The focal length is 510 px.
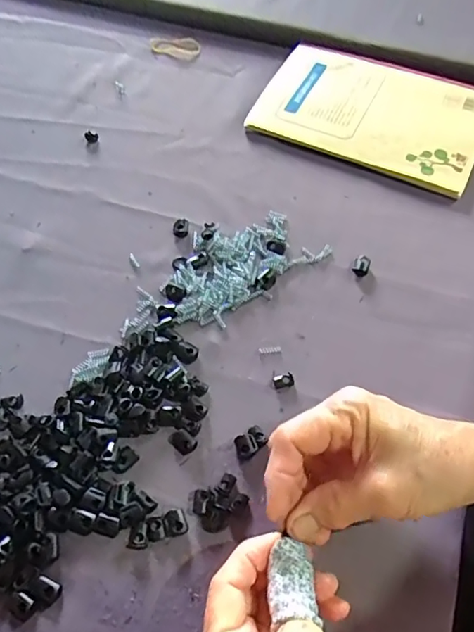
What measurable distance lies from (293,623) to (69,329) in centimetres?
24.7

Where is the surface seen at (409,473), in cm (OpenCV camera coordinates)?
(8.3, 7.6, 24.4)

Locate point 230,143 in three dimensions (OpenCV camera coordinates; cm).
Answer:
(-0.6, -16.5, 48.4)

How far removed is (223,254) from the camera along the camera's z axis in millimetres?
405

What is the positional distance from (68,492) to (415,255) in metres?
0.310

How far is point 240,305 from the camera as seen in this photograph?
38.2cm

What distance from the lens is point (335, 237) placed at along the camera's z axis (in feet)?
1.356

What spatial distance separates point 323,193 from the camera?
0.450 metres

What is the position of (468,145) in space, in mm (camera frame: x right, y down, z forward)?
(209, -154, 455)

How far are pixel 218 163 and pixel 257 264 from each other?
0.126m

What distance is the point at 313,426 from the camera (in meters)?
0.257

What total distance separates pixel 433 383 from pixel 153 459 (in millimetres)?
193

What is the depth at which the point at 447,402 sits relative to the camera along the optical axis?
13.09 inches

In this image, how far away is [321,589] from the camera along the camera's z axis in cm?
25.6

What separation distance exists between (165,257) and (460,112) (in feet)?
1.048

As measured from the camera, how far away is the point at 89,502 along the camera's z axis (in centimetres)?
30.6

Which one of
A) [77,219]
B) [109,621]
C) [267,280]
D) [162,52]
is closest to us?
[109,621]

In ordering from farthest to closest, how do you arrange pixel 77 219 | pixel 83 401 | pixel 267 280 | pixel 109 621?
pixel 77 219 > pixel 267 280 > pixel 83 401 > pixel 109 621

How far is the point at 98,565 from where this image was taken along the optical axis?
29.2 cm

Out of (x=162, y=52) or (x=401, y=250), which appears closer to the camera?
(x=401, y=250)

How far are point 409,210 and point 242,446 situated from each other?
0.257m

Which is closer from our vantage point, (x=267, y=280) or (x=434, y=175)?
(x=267, y=280)
